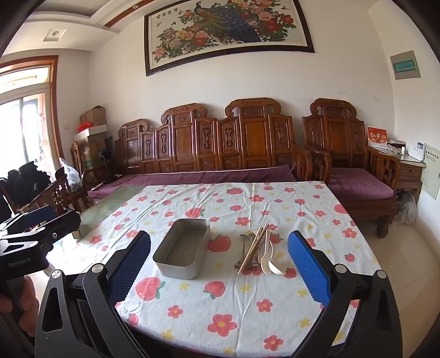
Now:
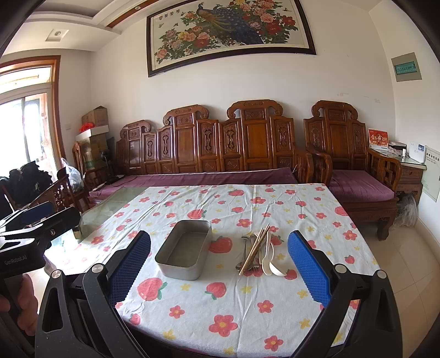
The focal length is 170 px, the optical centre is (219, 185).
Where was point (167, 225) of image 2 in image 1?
[165, 224]
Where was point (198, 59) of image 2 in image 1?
[195, 57]
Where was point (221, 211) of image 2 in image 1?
[219, 209]
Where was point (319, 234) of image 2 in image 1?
[318, 232]
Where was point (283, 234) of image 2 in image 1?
[282, 233]
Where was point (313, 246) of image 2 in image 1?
[312, 244]
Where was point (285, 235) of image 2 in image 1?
[284, 233]
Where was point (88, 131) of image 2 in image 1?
[87, 130]
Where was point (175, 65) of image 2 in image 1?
[173, 63]
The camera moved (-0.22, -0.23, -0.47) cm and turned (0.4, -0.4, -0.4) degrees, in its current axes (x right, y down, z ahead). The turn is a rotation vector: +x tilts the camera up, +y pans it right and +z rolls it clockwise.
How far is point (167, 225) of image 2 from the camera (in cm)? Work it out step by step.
Match in image 1: (165, 224)
Lens distortion: small
Corrected for the turn = (165, 224) rotated by (-0.4, 0.4, 0.4) degrees = (166, 225)
Disparity in x = 166 − 167 = -1 px, too small to triangulate
Estimated depth ≈ 63.5 cm
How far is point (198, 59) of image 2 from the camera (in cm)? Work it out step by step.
Match in image 1: (195, 57)
Lens distortion: too large to triangulate
Estimated depth ≈ 135.6 cm
